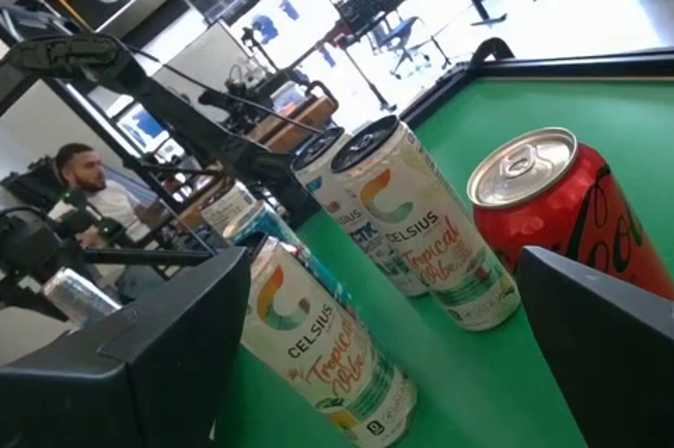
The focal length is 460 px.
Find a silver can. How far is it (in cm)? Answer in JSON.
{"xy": [384, 167], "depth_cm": 27.9}
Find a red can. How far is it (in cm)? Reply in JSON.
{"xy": [542, 188], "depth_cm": 19.6}
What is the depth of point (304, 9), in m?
3.525
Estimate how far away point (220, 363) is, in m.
0.088
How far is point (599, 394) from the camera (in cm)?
7.9
